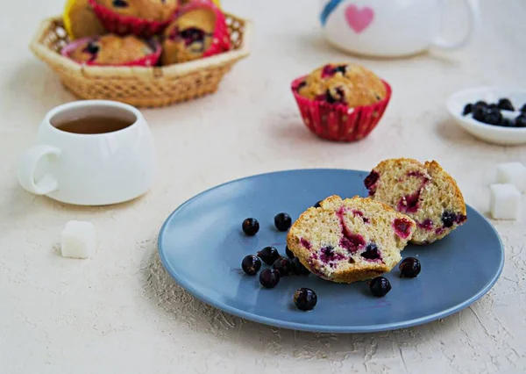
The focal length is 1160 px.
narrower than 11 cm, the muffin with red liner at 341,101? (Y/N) Y.
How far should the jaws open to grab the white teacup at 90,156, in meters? I'd estimate 0.096 m.
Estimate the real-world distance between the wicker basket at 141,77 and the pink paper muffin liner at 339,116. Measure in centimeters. The distance is about 16.4 cm.
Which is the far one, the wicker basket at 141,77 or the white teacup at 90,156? The wicker basket is more distant.
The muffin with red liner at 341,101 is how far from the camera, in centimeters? I'd say 90.7 cm.
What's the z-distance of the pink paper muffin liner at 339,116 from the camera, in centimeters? 91.0 cm.
